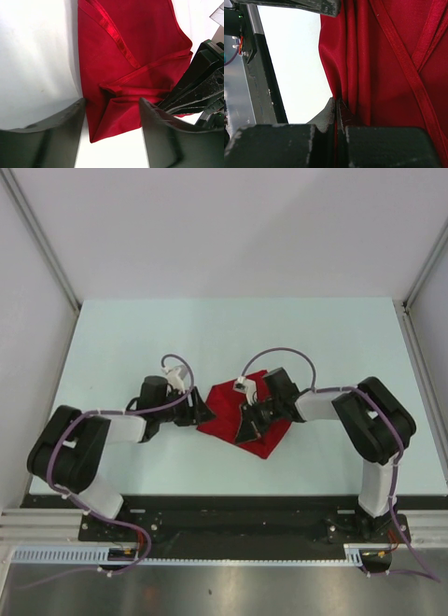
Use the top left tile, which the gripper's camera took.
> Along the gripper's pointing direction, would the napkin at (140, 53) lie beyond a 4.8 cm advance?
yes
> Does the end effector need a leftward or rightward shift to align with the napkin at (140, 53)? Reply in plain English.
The lateral correction needed for the napkin at (140, 53) is to the right.
